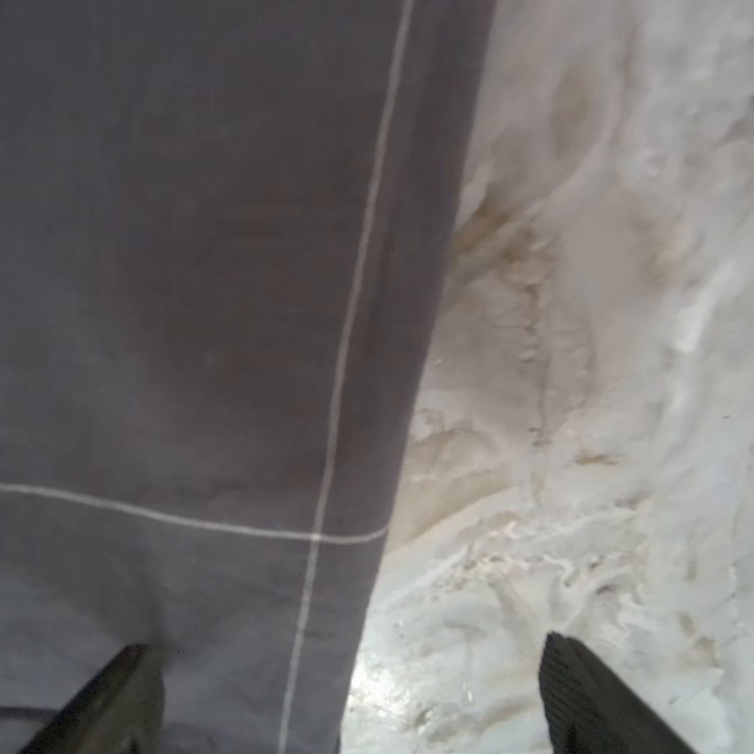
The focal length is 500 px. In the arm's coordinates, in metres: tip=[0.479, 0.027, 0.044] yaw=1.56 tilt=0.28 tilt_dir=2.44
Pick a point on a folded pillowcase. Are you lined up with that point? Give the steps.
Folded pillowcase: pixel (73, 268)
Where the gripper would land: (342, 600)
Error right in the image ≈ -0.046 m
Error up in the image ≈ 0.068 m
Image right, in the arm's axes = (cos(yaw), sin(yaw)) = (cos(1.56), sin(1.56)) = (0.011, 1.000)
Image up, in the arm's axes = (-sin(yaw), cos(yaw)) = (-1.000, 0.011)
Move = error right × image right + error up × image up = -0.046 × (0.011, 1.000) + 0.068 × (-1.000, 0.011) = (-0.069, -0.045) m
Goal = tip + move = (0.479, 0.027) + (-0.069, -0.045) = (0.410, -0.018) m
Distance to move = √((-0.069)² + (-0.045)²) = 0.082 m
Lined up (within 0.02 m)? 0.082 ≥ 0.02, so no
